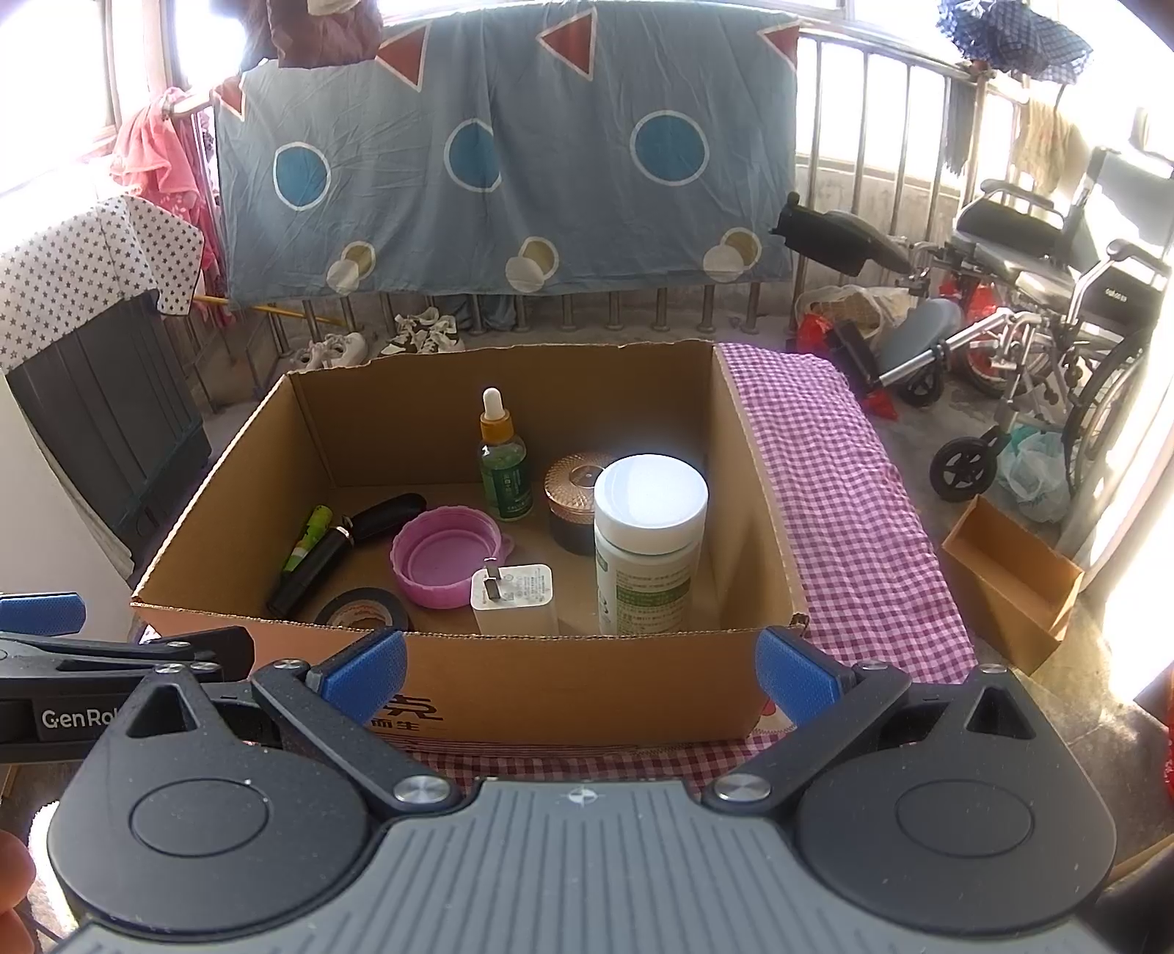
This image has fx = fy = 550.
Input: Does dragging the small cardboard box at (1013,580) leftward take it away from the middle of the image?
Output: no
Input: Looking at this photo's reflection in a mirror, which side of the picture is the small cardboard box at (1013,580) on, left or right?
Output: left
